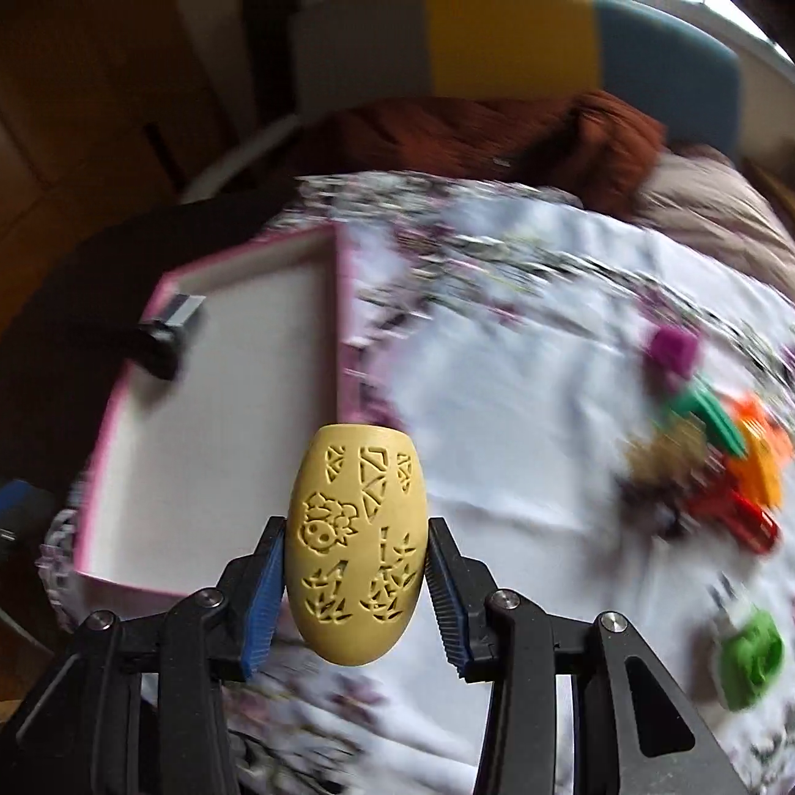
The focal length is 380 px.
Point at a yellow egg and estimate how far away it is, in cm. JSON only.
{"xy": [354, 552], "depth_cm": 9.7}
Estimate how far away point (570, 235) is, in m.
0.284
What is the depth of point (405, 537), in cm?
10.0
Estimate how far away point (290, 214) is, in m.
0.381
